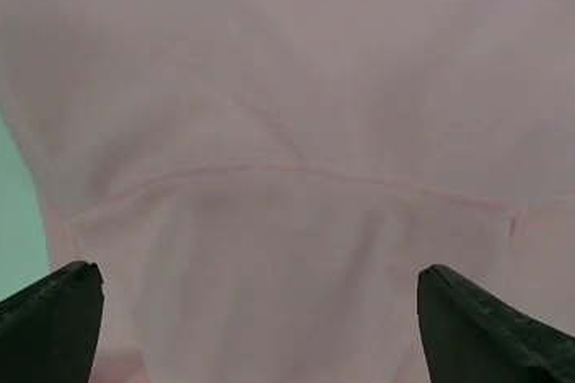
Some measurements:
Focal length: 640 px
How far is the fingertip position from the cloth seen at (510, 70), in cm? 13.7 cm.
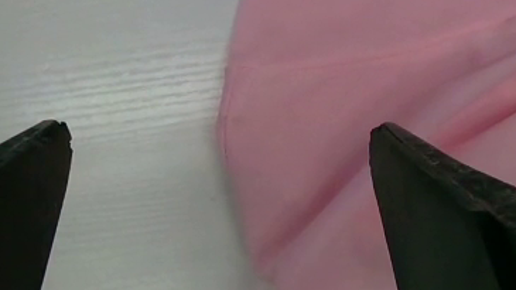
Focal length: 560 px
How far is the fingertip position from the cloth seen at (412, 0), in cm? 17.1 cm.
